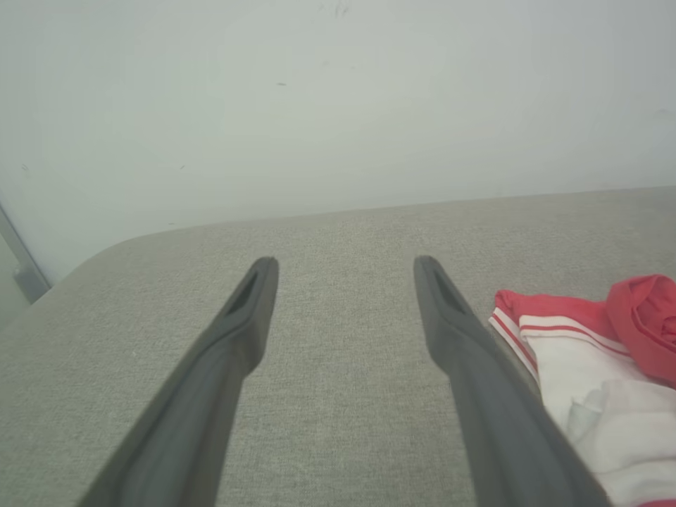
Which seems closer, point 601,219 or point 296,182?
point 601,219

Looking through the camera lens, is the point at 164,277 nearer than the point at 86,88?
Yes

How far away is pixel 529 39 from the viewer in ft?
1.66

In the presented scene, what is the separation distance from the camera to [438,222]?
16.35 inches

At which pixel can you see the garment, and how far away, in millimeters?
(649, 380), 180 millimeters

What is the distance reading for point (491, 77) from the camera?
538 millimetres

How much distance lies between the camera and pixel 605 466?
15.5 centimetres

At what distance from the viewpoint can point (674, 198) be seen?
0.39 metres

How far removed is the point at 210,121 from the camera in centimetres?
60.9

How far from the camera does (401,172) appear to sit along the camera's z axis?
2.067 feet

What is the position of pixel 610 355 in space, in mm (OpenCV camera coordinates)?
(166, 63, 198)

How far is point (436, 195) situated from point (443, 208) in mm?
203

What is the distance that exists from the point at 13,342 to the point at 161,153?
410 mm

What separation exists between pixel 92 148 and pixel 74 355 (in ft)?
1.67

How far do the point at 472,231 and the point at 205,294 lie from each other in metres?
0.29

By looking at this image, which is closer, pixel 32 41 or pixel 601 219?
pixel 601 219

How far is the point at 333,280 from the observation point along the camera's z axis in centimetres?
33.6

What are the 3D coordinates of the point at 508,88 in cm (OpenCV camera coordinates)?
(28.4, -27.6, 54.5)
